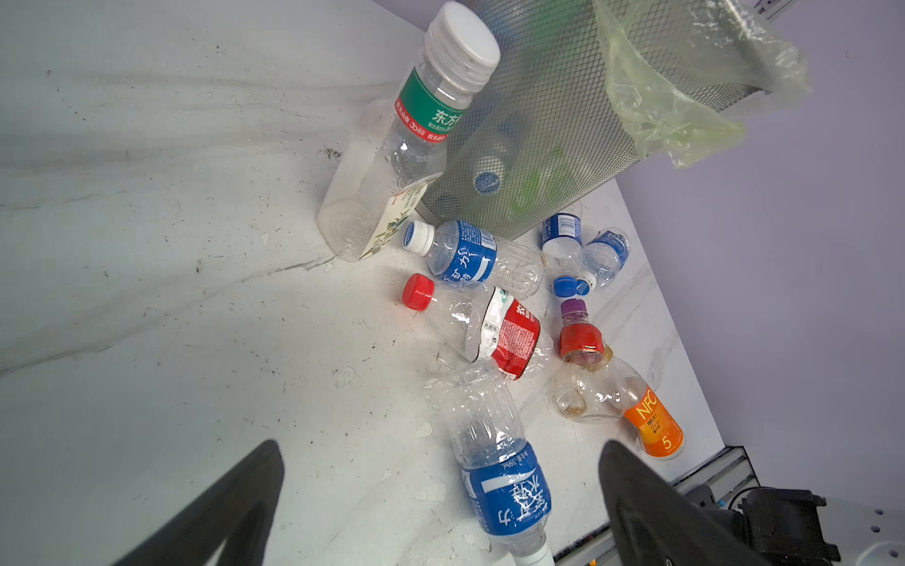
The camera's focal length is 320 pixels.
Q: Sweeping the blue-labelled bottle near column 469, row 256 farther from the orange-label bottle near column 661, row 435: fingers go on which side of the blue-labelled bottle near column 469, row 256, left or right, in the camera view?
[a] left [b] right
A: b
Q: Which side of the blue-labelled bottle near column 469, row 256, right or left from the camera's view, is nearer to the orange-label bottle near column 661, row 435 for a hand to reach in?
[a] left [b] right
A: b
